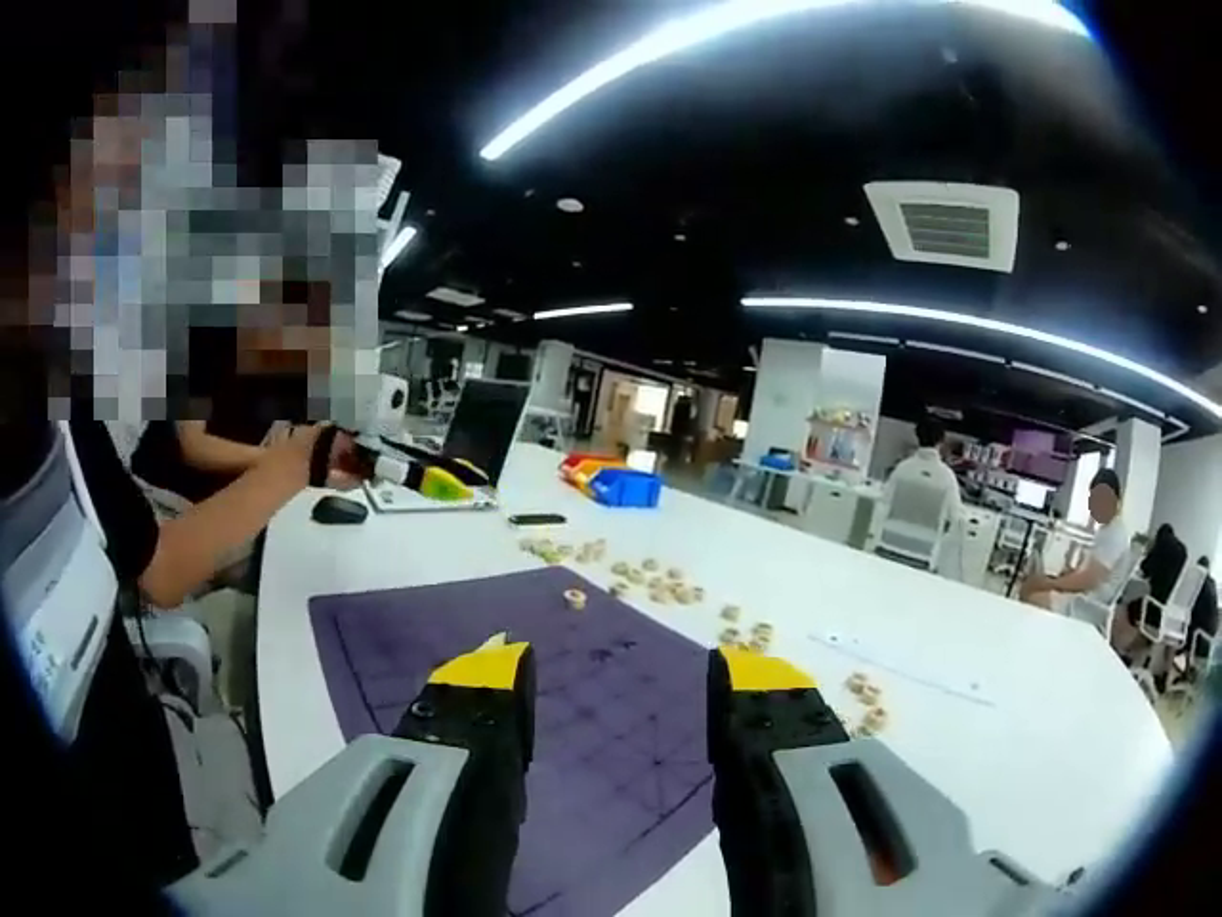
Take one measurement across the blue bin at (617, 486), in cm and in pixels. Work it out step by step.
Physical size ≈ 18.5 cm
Opposite edges: (590, 488), (661, 488)
Size in pixels = 661 - 590 = 71 px
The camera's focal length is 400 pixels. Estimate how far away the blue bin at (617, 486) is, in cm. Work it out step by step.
Depth = focal length * physical size / size in pixels = 400 * 18.5 / 71 = 104.2 cm
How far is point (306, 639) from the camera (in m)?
0.256
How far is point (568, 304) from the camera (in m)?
5.107
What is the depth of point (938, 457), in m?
2.055
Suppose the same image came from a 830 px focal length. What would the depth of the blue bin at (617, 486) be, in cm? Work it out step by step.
Depth = focal length * physical size / size in pixels = 830 * 18.5 / 71 = 216.3 cm
